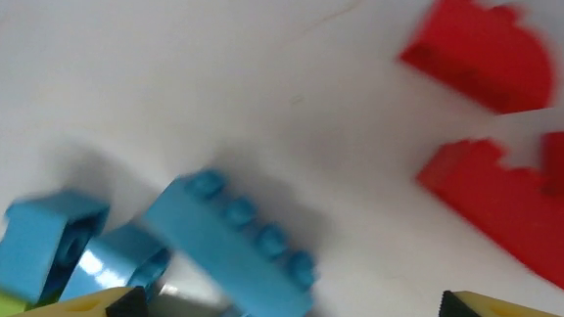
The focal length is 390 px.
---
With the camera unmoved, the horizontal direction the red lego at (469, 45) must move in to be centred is left.
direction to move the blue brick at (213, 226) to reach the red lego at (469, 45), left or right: right
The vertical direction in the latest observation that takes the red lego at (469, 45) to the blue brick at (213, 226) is down.
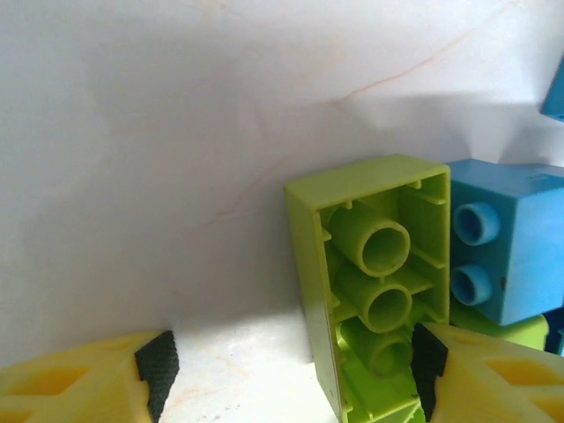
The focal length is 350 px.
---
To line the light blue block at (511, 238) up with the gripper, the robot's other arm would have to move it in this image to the left.
